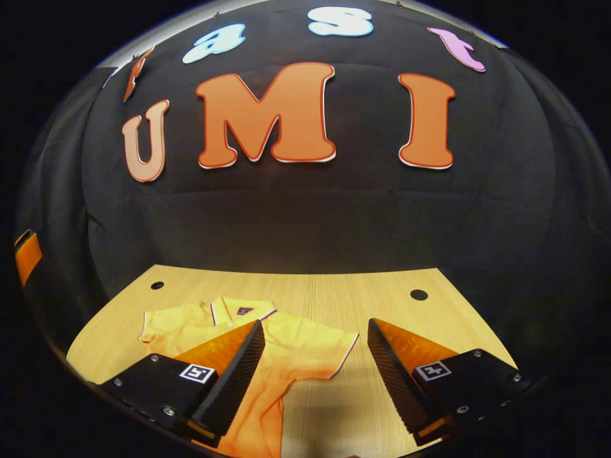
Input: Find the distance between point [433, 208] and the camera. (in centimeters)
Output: 48.0 centimeters
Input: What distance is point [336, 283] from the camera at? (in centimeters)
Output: 54.8 centimeters
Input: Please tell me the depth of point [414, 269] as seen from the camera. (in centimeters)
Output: 58.6 centimeters
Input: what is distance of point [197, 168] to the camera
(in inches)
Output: 18.5 inches
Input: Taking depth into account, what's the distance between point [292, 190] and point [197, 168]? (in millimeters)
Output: 270 millimeters
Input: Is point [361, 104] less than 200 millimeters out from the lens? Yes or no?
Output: No
